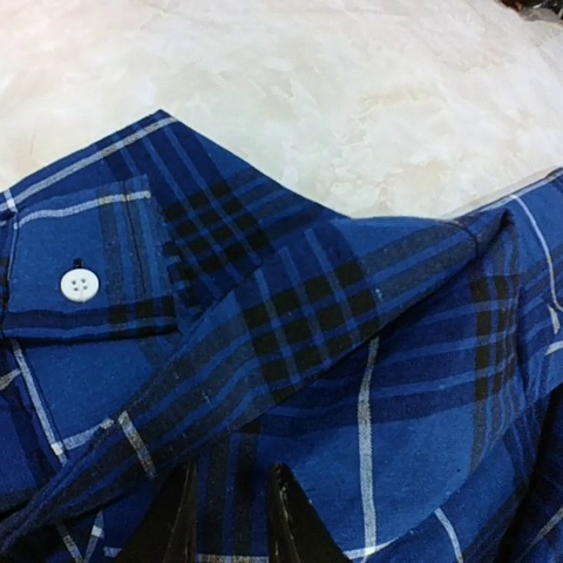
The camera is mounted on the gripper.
To end up at the white button at (81, 284), should the plaid cloth at (416, 363) be nudged left or right?
left

In which vertical direction, as seen in the image, should the gripper move to get farther from the plaid cloth at (416, 363)?
down

